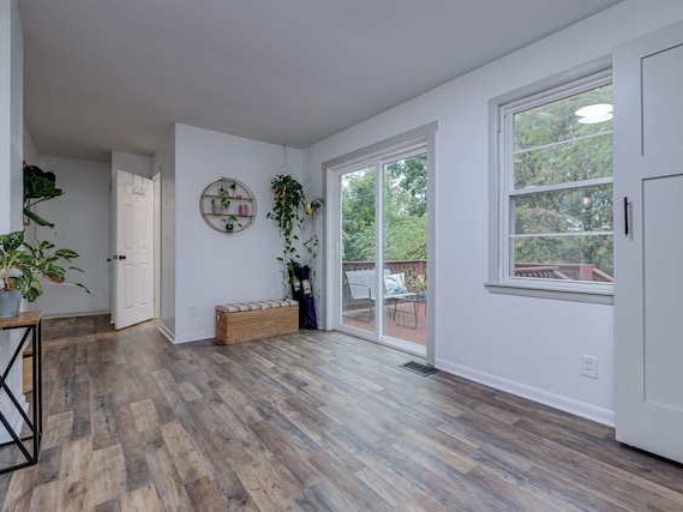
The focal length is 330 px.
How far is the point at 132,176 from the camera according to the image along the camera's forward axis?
14.6 feet

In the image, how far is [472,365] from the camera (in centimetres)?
259

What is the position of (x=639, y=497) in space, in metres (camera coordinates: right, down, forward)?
(1.21, 0.98, 1.37)

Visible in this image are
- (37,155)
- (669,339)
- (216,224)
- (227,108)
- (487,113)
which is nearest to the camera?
(669,339)

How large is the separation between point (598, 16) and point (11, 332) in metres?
3.70

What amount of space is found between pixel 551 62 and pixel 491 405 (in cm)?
224

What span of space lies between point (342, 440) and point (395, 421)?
0.37 m

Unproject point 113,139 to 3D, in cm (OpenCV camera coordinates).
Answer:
(-285, -145, 415)

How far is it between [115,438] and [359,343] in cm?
229

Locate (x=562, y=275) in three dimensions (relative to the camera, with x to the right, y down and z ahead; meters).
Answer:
(1.43, 0.12, 2.18)

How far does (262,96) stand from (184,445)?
2.74 meters

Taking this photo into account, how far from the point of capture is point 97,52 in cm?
230

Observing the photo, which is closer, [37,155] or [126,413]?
[126,413]

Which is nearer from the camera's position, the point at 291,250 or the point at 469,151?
the point at 469,151

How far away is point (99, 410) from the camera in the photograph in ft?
6.81

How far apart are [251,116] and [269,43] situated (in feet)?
4.33

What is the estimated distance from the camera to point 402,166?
3367 mm

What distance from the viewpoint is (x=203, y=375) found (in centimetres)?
267

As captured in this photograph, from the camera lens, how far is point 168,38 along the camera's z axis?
85.1 inches

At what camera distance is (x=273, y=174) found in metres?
4.34

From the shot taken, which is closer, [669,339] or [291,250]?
[669,339]

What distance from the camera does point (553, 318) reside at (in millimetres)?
2156

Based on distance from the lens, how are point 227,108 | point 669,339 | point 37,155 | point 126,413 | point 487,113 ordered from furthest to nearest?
point 37,155 > point 227,108 > point 487,113 > point 126,413 > point 669,339
